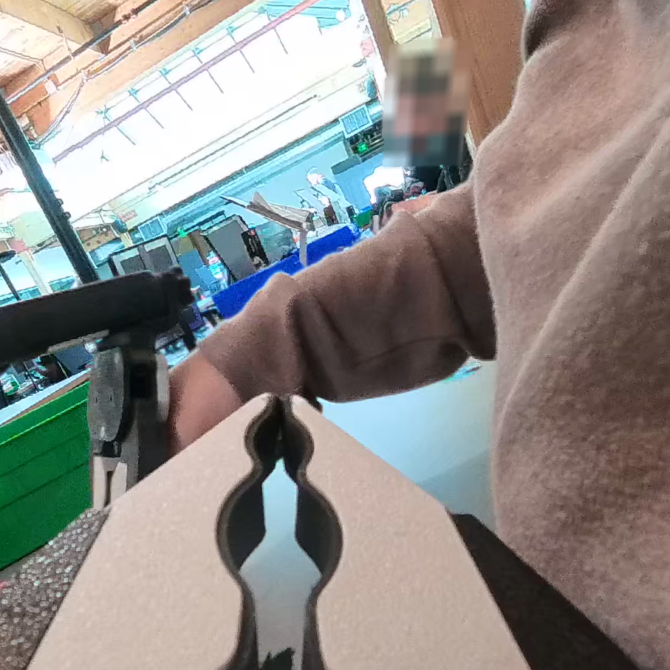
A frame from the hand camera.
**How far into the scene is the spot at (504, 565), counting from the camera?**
about 83 millimetres

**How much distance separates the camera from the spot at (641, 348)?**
about 82 millimetres

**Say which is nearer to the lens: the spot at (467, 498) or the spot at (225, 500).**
the spot at (225, 500)

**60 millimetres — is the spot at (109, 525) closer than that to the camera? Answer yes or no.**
no

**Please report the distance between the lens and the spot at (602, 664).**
about 68 millimetres

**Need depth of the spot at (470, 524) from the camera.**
about 92 millimetres

